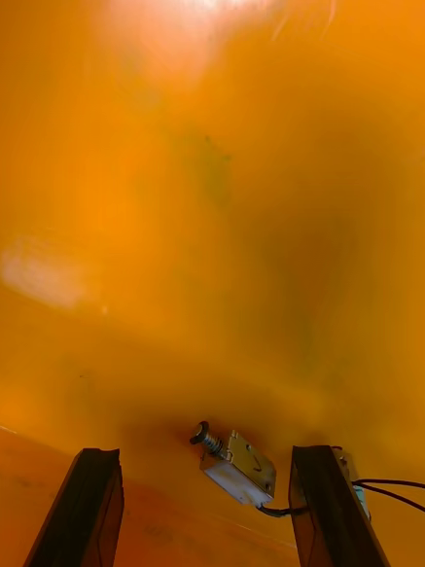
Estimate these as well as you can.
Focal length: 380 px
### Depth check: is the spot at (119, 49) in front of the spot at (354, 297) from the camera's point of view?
Yes.

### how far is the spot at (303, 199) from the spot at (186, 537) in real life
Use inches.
4.3 in.

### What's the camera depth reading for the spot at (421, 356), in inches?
3.9 in.

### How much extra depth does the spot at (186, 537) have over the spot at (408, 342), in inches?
1.0 in.

